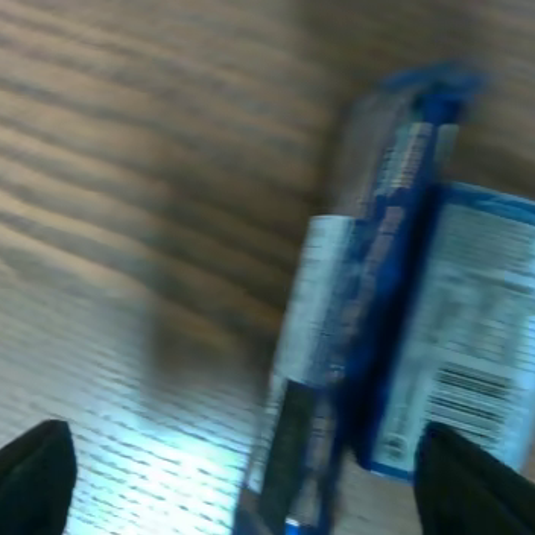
Prompt: Suppose the image is mirrored so that its top and bottom trade places. Is the blue snack packet at <482, 333> then on the right or left side?
Response: Right

Prompt: Measuring x from the photo's centre, increasing to the left, is the blue snack packet at <482, 333>'s horizontal error negative or positive?
Response: Negative

Prompt: Which side of the blue Oreo packet at <405, 120> do I put my fingers on to slide it farther from the gripper, right or left, in the camera view?
Response: Left

